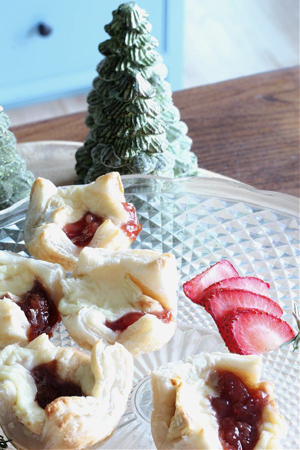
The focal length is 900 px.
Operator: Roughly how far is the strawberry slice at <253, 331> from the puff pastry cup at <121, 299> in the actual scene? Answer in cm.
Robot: approximately 6.4 cm
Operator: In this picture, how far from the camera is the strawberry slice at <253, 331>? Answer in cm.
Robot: approximately 41.7 cm
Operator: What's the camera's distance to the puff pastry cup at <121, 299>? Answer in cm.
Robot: approximately 40.5 cm
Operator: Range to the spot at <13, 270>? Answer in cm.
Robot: approximately 41.6 cm
